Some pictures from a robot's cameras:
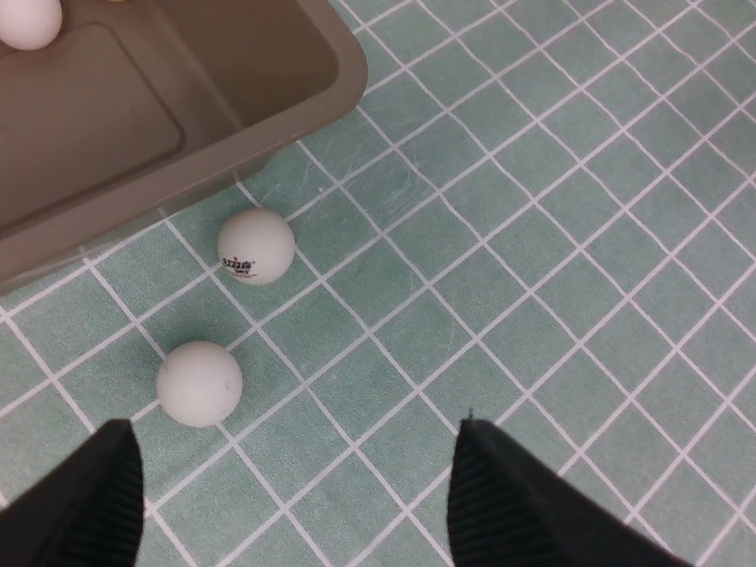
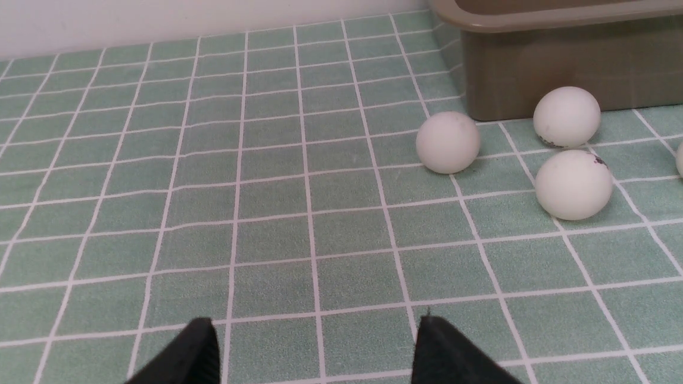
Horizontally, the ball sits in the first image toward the left.
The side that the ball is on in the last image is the right.
